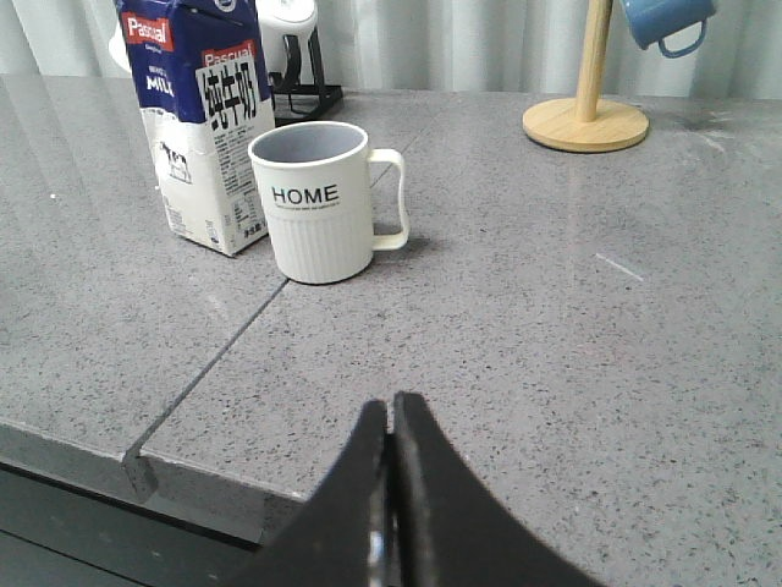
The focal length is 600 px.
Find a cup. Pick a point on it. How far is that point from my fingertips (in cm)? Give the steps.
Where the fingertips would meet: at (399, 443), depth ≈ 11.7 cm
Cup: at (310, 165), depth ≈ 37.2 cm
Ahead = object depth - fingertip depth = 37.2 - 11.7 = 25.5 cm
Right of the fingertips ≈ -5.4 cm
Down from the fingertips ≈ -10.3 cm
Distance = sqrt(ahead^2 + right^2 + down^2) = sqrt(25.5^2 + (-5.4)^2 + (-10.3)^2) = 28.0 cm
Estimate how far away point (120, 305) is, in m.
0.434
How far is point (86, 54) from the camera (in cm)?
100.4
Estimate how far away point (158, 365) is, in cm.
37.3
